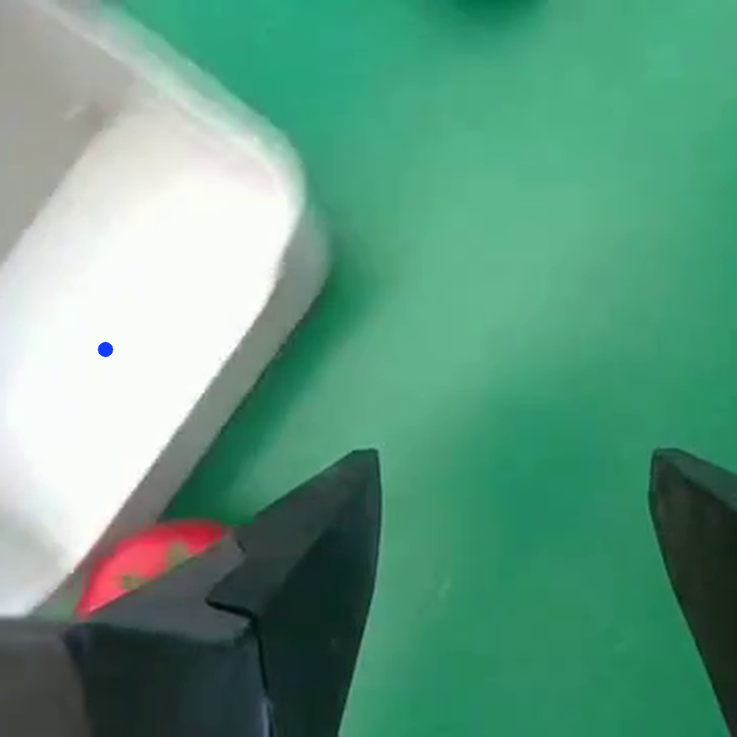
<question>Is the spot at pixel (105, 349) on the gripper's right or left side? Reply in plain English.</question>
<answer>Going by the photo, left.</answer>
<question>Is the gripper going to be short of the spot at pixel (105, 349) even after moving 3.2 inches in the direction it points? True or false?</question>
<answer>True.</answer>
